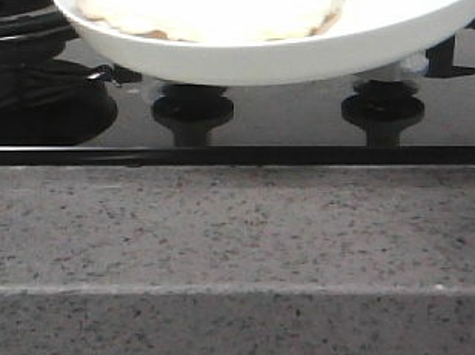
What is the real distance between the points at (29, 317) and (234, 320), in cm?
6.4
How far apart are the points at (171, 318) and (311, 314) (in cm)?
4.4
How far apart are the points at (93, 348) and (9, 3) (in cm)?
31.5
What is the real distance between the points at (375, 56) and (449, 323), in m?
0.088
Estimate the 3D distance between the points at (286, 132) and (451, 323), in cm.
63.3
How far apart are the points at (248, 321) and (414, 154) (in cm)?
11.2
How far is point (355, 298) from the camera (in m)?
0.233
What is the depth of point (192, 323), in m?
0.237
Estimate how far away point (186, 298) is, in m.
0.234
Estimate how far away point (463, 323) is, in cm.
23.6
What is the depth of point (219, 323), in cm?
23.7
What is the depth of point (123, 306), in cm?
23.5
